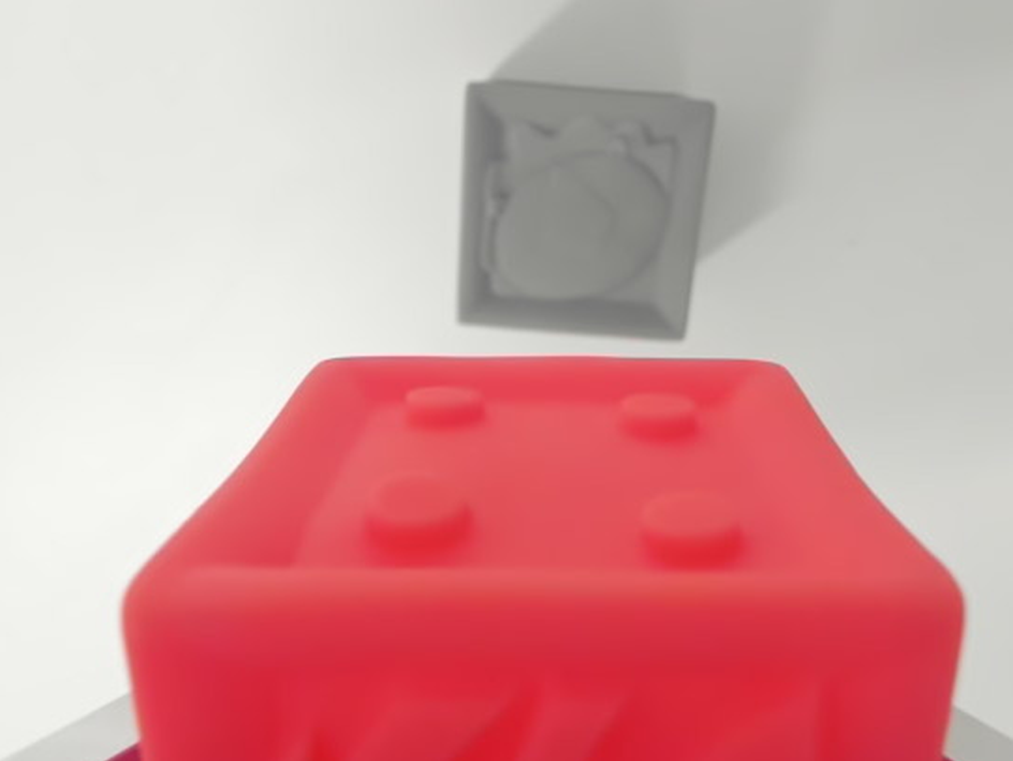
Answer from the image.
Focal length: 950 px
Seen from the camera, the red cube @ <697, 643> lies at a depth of 3 in.
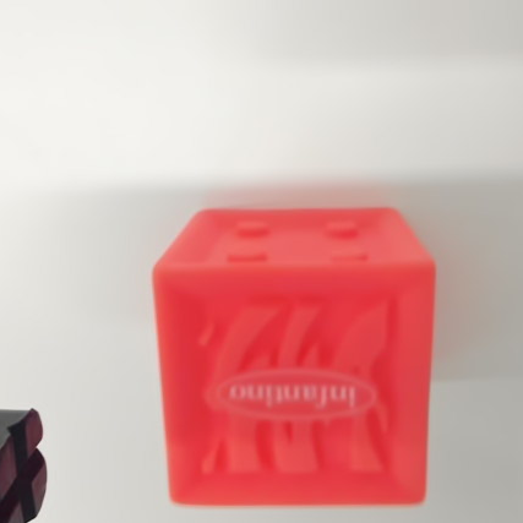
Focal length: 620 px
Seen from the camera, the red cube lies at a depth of 5 in.
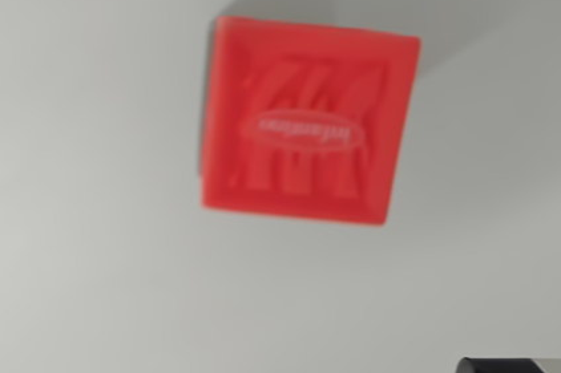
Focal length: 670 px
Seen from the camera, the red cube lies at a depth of 7 in.
